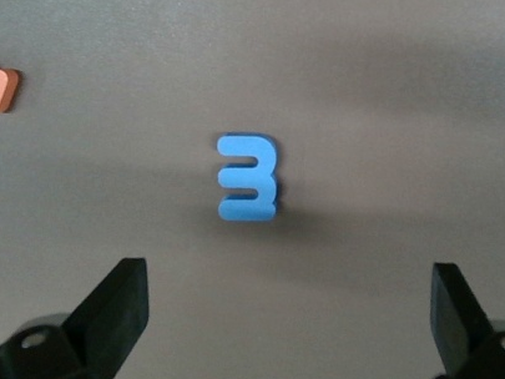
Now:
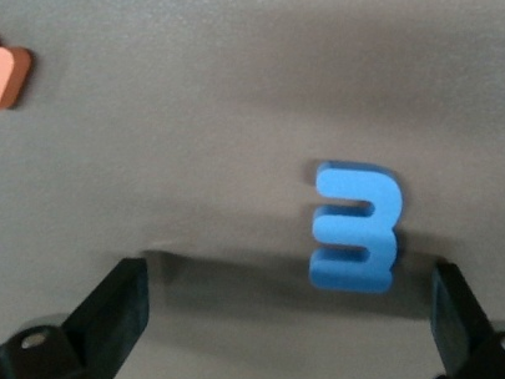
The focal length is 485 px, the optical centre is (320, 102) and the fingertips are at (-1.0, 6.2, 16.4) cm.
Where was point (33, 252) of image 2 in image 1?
[25, 214]
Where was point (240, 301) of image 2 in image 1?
[172, 237]
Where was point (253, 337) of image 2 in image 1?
[184, 263]
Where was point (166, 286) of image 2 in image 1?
[118, 232]
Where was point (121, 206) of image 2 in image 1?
[86, 175]
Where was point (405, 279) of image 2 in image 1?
[286, 211]
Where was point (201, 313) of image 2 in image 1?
[145, 249]
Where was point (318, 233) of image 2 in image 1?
[222, 182]
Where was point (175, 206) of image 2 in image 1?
[123, 172]
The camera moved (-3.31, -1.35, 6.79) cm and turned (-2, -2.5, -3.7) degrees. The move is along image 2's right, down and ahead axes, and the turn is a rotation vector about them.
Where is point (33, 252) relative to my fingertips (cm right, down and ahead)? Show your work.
Match in image 1: (25, 214)
Lens distortion: small
Without the rotation = (25, 214) rotated by (2, 2.5, 3.7) degrees = (49, 176)
Parallax in y = 176 - 252 = -76 px
Pixels from centre = 176 - 102 = 74 px
Depth = (focal length × move down - pixels from centre × move ahead) / parallax = (485 × (-1.35) - 74 × 6.79) / (-76) = (-654.75 - 502.46) / (-76) = -1157.21 / (-76) = 15.2 cm
Right of the camera ≈ -9.1 cm
Down from the camera ≈ 4.8 cm
From the fingertips = (right, down, depth) - fingertips = (-9.1, 4.8, 15.2) - (-1.0, 6.2, 16.4) = (-8.1, -1.4, -1.2) cm
Would closing now pinch that exact spot? no
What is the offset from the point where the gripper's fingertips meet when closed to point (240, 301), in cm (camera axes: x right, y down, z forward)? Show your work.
Match in image 1: (172, 237)
Lens distortion: small
Without the rotation = (172, 237) rotated by (2, 2.5, 3.7) degrees = (188, 208)
Parallax in y = 208 - 301 = -93 px
Pixels from centre = 208 - 102 = 106 px
Depth = (focal length × move down - pixels from centre × move ahead) / parallax = (485 × (-1.35) - 106 × 6.79) / (-93) = (-654.75 - 719.74) / (-93) = -1374.49 / (-93) = 14.8 cm
Right of the camera = (x - centre x) × depth / focal length = (240 - 320) × 14.8 / 485 = -2.4 cm
Down from the camera = (y - centre y) × depth / focal length = (301 - 102) × 14.8 / 485 = 6.1 cm
From the fingertips = (right, down, depth) - fingertips = (-2.4, 6.1, 14.8) - (-1.0, 6.2, 16.4) = (-1.4, -0.1, -1.6) cm
Would closing now pinch that exact spot? yes
